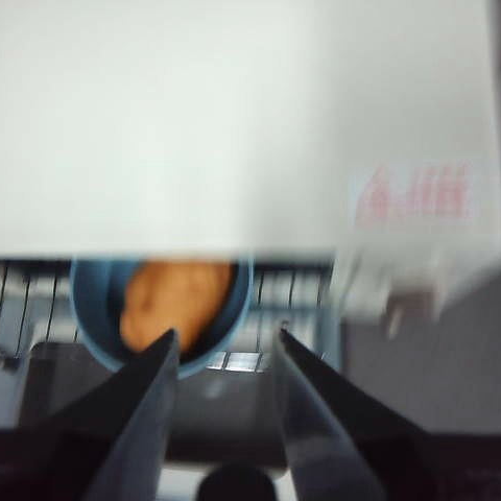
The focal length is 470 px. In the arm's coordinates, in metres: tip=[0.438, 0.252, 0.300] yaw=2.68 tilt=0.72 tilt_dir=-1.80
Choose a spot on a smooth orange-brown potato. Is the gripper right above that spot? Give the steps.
Smooth orange-brown potato: at (170, 294)
Spot straight below the gripper: (261, 363)
Gap right in the picture ≈ -0.062 m
Gap up in the picture ≈ 0.046 m
Picture right, in the arm's axes = (cos(yaw), sin(yaw)) = (cos(2.68), sin(2.68)) = (-0.895, 0.445)
Picture up, in the arm's axes = (-sin(yaw), cos(yaw)) = (-0.445, -0.895)
Move = gap right × picture right + gap up × picture up = -0.062 × (-0.895, 0.445) + 0.046 × (-0.445, -0.895) = (0.035, -0.069) m
Goal = tip + move = (0.438, 0.252) + (0.035, -0.069) = (0.473, 0.183) m
Length of the move = √(0.035² + (-0.069)²) = 0.077 m
Lined up (within 0.02 m)? 0.077 ≥ 0.02, so no
